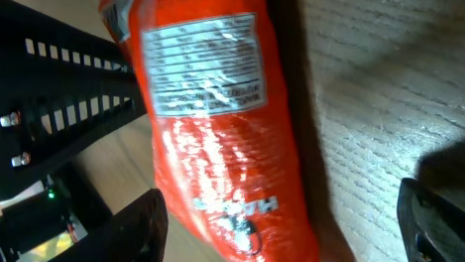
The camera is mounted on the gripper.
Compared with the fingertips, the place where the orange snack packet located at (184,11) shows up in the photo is higher.
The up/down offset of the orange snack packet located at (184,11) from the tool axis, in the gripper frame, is 5.2 cm up.
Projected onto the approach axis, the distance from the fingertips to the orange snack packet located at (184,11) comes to 3.3 cm.
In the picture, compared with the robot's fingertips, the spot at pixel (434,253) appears lower.
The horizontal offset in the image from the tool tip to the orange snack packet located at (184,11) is 2.9 cm left.
